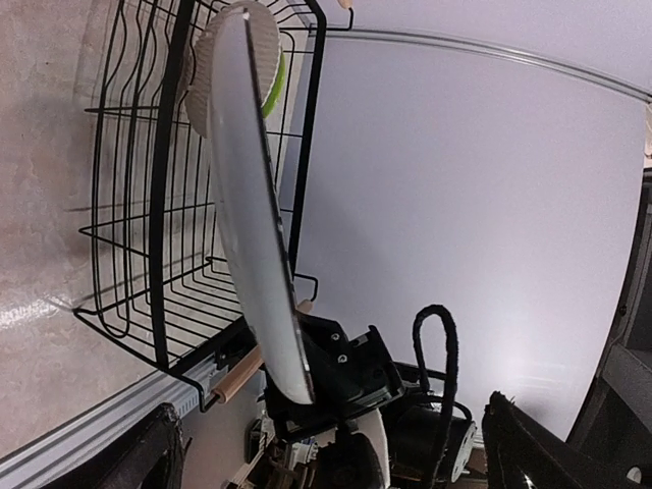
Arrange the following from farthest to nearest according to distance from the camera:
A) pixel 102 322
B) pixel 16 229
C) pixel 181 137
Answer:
1. pixel 181 137
2. pixel 102 322
3. pixel 16 229

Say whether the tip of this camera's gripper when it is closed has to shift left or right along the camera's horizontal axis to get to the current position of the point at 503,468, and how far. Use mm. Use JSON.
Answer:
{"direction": "right", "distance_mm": 48}

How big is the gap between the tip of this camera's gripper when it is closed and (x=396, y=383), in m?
0.150

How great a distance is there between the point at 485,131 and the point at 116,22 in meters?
0.785

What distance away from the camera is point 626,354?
192.7 centimetres

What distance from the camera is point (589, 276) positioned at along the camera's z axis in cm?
74.0

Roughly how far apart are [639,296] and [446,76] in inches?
95.74

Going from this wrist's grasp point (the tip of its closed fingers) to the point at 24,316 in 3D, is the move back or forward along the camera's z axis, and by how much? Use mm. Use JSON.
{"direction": "forward", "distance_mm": 167}

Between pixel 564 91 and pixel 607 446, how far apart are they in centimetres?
313.2

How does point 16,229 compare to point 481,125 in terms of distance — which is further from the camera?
point 481,125

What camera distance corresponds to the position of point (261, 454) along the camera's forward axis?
1.060m

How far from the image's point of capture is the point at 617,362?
2.011 m

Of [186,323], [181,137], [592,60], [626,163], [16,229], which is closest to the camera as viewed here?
[16,229]

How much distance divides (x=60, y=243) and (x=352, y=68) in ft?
2.597

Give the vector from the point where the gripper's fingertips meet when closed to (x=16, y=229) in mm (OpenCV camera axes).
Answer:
(-285, -65, 149)

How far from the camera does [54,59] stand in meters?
0.235

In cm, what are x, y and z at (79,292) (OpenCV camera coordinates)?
(-27.5, 5.3, 33.4)

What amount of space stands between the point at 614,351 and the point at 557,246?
2.270 metres

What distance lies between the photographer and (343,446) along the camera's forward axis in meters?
0.212

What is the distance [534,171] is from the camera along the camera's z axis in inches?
29.96

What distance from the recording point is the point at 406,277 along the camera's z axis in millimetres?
864

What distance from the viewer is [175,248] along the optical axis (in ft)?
1.642

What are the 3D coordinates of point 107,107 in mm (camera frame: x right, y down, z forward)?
(-237, -148, 319)

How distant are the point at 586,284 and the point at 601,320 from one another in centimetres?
11.5

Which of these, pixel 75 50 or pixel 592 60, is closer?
pixel 75 50

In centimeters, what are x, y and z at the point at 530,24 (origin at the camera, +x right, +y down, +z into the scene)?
(43.5, -47.1, 58.5)

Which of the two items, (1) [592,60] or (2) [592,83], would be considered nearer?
(1) [592,60]
